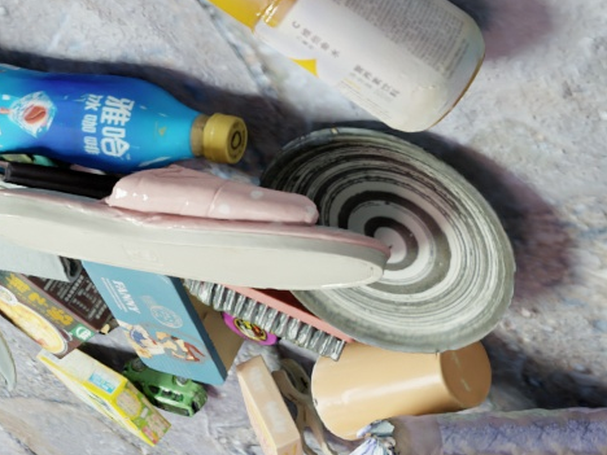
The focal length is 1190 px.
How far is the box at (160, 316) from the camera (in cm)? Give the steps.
Edge pixels: (102, 264), (214, 385)
Actual size ≈ 13.5 cm
Size in the image = √((214 − 102)² + (385 − 264)²) = 165 px
Depth = focal length × actual size ÷ size in the image = 1190 × 13.5 ÷ 165 = 97.4 cm
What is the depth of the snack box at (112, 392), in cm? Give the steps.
Edge pixels: (40, 351), (160, 438)
Actual size ≈ 15.1 cm
Size in the image = √((160 − 40)² + (438 − 351)²) = 148 px
Depth = focal length × actual size ÷ size in the image = 1190 × 15.1 ÷ 148 = 121.4 cm
